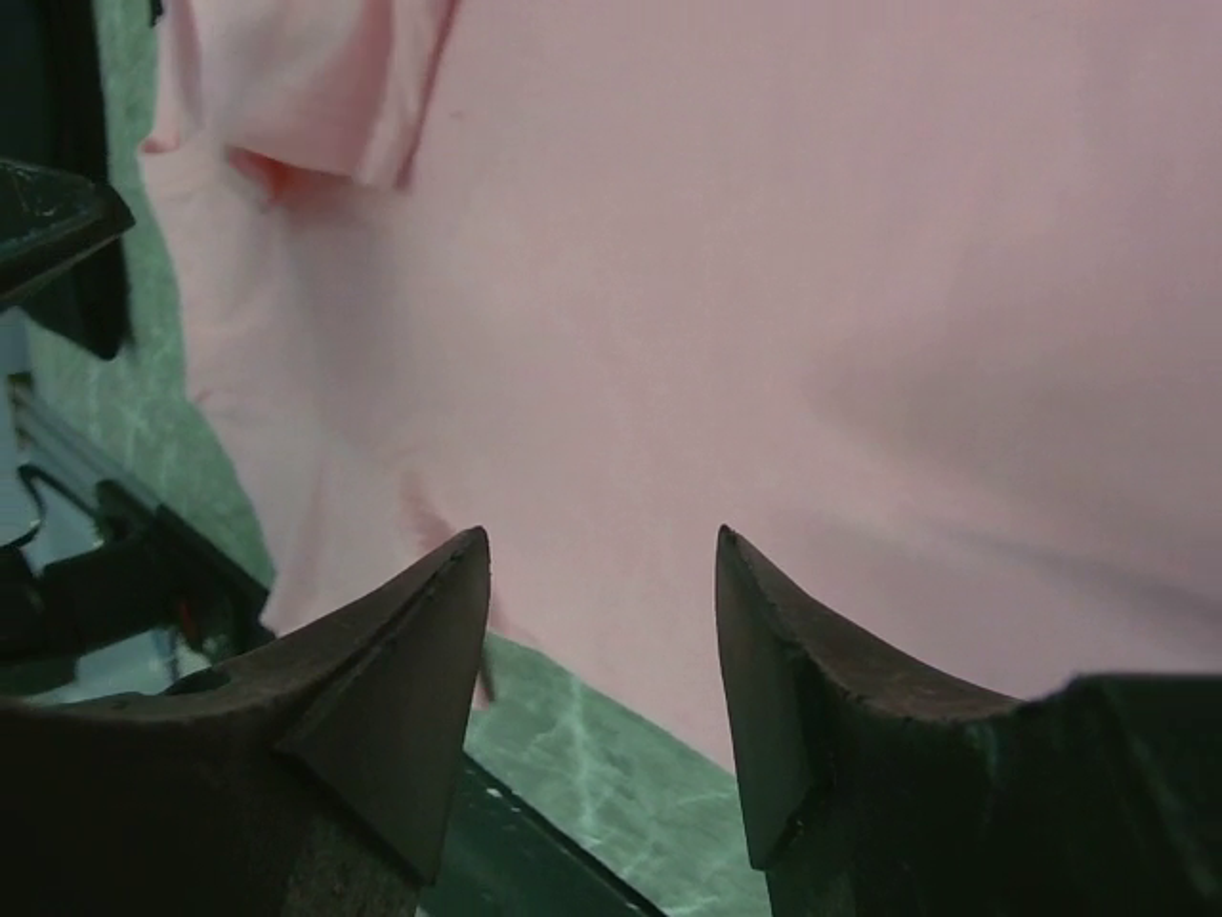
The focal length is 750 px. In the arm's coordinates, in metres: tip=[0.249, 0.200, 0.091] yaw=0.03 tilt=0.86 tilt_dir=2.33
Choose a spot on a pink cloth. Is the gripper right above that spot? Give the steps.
Pink cloth: pixel (846, 281)
Where the gripper would land: (783, 461)
Error right in the picture ≈ 0.014 m
Error up in the picture ≈ 0.050 m
Picture right, in the arm's axes = (cos(yaw), sin(yaw)) = (cos(0.03), sin(0.03)) = (1.000, 0.030)
Picture up, in the arm's axes = (-sin(yaw), cos(yaw)) = (-0.030, 1.000)
Move = error right × picture right + error up × picture up = 0.014 × (1.000, 0.030) + 0.050 × (-0.030, 1.000) = (0.013, 0.050) m
New position = tip + move = (0.249, 0.200) + (0.013, 0.050) = (0.262, 0.250) m
Distance to move = √(0.013² + 0.050²) = 0.052 m
Lined up (within 0.02 m)? 0.052 ≥ 0.02, so no
